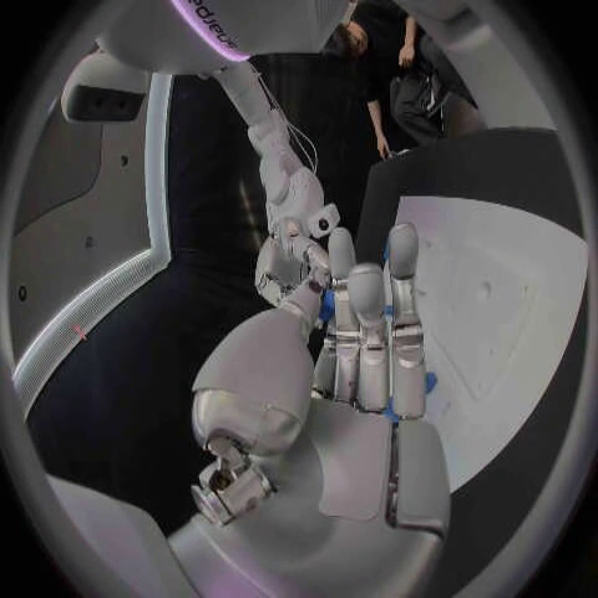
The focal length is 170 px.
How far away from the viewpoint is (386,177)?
425mm

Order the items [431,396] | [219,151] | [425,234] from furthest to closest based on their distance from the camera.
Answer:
[219,151] > [425,234] > [431,396]

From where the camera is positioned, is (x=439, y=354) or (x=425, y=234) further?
(x=425, y=234)

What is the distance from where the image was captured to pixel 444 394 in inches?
6.24

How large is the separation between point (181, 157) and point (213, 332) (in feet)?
3.62

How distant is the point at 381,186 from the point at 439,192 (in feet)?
0.98

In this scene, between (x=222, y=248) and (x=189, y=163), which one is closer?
(x=189, y=163)

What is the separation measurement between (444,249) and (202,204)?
1.48 metres

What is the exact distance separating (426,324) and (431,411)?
108 mm

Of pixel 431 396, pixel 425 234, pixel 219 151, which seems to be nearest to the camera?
pixel 431 396

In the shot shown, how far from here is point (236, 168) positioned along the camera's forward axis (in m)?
1.02

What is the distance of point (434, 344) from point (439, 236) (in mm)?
135

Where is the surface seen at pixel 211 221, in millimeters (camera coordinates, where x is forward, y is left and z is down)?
(1205, 744, -509)

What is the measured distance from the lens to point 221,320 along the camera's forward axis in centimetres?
104.7

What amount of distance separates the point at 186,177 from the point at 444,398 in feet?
5.34

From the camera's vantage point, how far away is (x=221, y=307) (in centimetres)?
111.4

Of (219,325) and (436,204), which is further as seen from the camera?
(219,325)

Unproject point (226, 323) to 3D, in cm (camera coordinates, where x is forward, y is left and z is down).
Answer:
(103.5, 49.8, 13.0)

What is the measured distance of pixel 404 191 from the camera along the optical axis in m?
0.32

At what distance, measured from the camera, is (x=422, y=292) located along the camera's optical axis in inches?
9.40

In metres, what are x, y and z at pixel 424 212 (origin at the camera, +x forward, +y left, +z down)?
(0.245, -0.224, -0.127)

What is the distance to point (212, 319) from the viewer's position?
1043 millimetres

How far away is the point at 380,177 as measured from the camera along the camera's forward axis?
18.66 inches
